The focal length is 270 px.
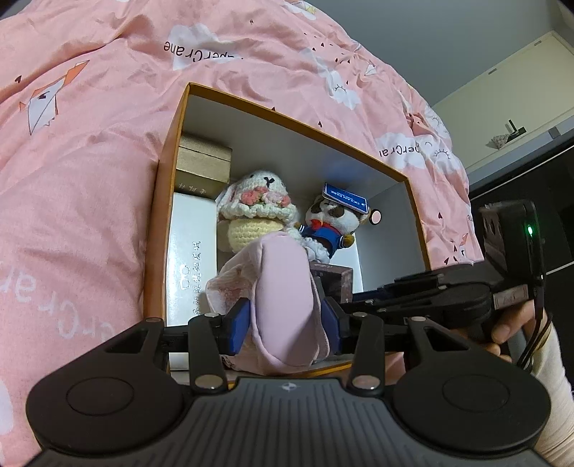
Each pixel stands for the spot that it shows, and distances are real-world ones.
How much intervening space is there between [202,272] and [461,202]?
77.4 cm

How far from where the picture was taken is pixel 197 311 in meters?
0.208

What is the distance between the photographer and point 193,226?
0.232 meters

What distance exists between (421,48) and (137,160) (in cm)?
239.6

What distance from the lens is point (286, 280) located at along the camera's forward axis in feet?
0.494

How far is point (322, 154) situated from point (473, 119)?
2.369 meters

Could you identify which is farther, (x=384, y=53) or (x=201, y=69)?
(x=384, y=53)

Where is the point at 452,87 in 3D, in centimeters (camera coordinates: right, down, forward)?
(157.2, -145.6, 189.7)

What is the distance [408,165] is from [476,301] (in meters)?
0.482

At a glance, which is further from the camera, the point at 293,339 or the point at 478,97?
the point at 478,97

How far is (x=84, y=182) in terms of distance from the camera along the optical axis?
0.509ft

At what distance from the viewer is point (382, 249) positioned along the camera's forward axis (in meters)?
0.364

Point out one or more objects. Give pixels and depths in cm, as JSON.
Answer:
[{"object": "quilt", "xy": [90, 172], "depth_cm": 16.2}]

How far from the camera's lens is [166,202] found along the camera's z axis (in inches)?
5.82

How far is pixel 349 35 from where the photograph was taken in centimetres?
159.1

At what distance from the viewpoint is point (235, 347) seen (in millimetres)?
100

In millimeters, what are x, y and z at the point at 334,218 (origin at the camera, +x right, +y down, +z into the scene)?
(53, -24, 303)

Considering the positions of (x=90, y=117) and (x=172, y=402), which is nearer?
(x=172, y=402)
